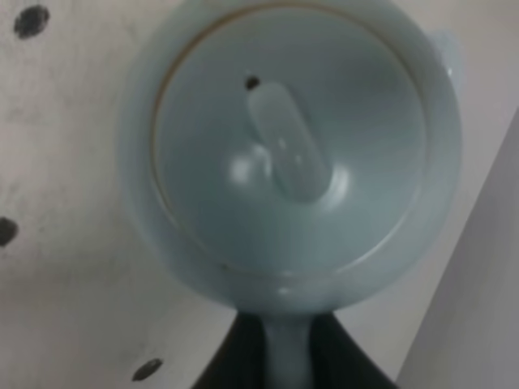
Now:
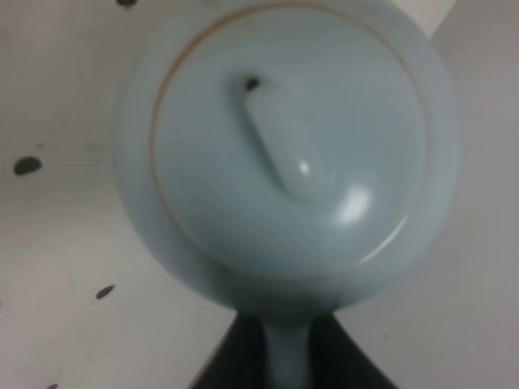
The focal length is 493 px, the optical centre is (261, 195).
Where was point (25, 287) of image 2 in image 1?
[181, 339]
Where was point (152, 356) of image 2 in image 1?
out of view
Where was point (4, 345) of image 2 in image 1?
out of view
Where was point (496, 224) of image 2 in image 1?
out of view
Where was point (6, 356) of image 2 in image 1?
out of view
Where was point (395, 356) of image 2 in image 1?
out of view
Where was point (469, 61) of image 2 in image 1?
out of view
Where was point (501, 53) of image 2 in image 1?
out of view
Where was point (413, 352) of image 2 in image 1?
out of view
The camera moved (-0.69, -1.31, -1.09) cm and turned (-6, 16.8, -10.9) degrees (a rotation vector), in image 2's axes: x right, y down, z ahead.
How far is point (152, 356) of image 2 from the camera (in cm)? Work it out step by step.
In image 1: out of view, so can't triangulate
Estimated depth ≈ 39.7 cm
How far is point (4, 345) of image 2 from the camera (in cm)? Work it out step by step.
In image 1: out of view, so can't triangulate
Estimated depth ≈ 25.6 cm
